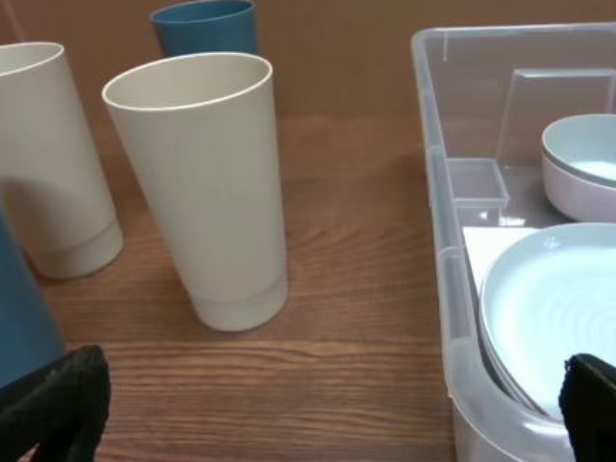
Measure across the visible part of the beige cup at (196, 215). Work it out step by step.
Real span ≈ 17.5 cm
Edges: (185, 56), (205, 323)
Span in pixels = √((205 − 185)² + (323 − 56)²) = 268 px
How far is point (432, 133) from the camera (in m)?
0.27
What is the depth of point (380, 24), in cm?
54.6
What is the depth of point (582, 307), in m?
0.29
